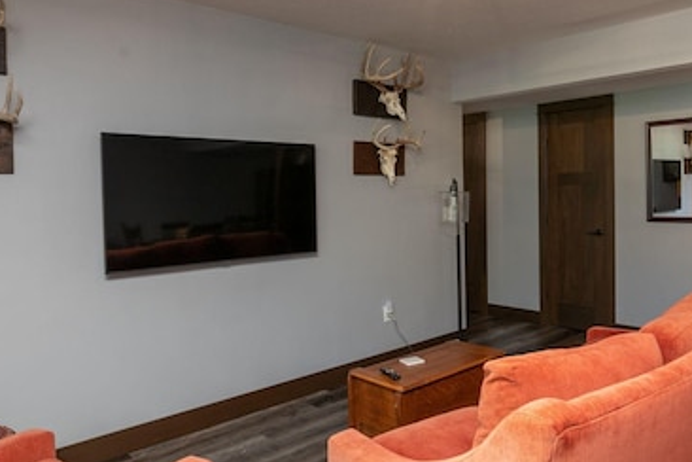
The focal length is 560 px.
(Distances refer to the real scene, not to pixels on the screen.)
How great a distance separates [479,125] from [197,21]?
3.39 meters

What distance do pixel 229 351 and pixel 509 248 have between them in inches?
129

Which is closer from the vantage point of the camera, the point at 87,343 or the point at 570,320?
the point at 87,343

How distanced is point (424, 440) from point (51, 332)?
2.00m

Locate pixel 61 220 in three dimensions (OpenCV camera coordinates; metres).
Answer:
(-1.38, -0.06, 3.05)

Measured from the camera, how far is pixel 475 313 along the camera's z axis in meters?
6.06

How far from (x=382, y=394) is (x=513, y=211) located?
11.3 feet

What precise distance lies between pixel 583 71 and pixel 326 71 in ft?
5.97

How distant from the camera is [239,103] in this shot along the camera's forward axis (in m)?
3.59

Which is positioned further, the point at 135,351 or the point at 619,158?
the point at 619,158

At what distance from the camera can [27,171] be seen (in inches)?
116

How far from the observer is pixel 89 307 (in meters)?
3.15

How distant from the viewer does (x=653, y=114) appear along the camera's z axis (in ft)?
14.7

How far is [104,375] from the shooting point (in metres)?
3.20

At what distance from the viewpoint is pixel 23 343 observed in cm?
297

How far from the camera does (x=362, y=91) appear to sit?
13.6 ft

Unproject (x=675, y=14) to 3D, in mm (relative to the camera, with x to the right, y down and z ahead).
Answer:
(2085, -1370, 3270)

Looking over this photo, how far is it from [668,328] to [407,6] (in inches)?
93.9

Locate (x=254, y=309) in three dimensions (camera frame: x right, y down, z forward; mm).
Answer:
(-552, 491, 3706)

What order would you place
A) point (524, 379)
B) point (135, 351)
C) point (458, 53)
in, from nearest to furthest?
point (524, 379)
point (135, 351)
point (458, 53)

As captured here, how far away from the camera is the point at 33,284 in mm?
2982

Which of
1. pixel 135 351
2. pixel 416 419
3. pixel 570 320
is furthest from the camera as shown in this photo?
pixel 570 320

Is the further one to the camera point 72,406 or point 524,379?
point 72,406
